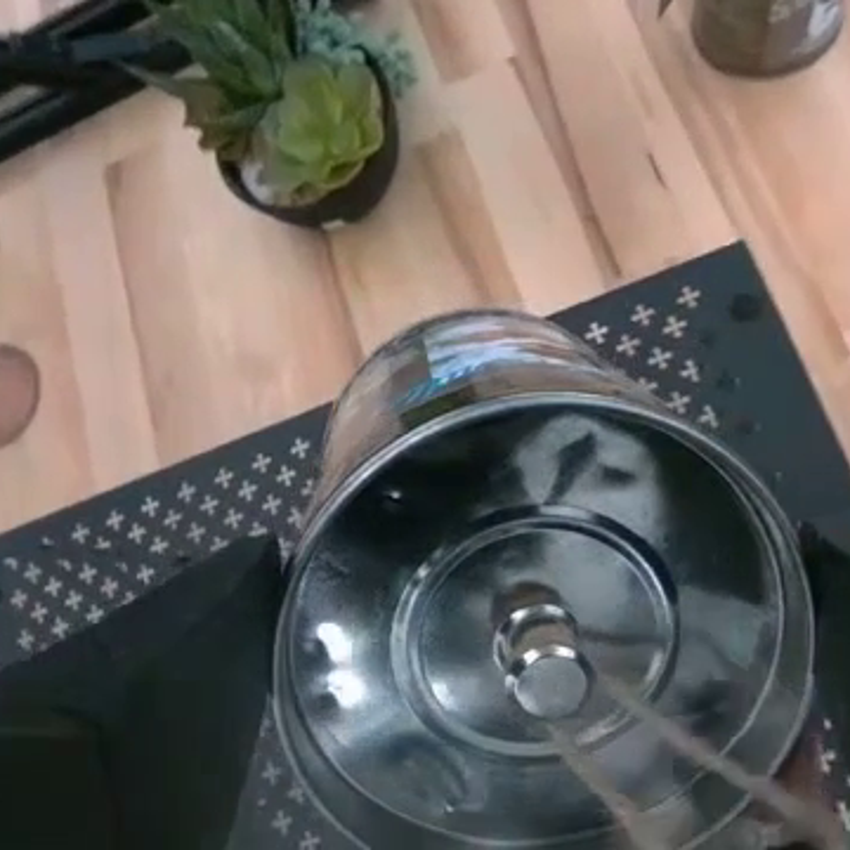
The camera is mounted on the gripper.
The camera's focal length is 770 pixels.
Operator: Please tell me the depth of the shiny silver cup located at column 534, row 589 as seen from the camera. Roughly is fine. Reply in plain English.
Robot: Seen from the camera, the shiny silver cup located at column 534, row 589 lies at a depth of 10 centimetres.
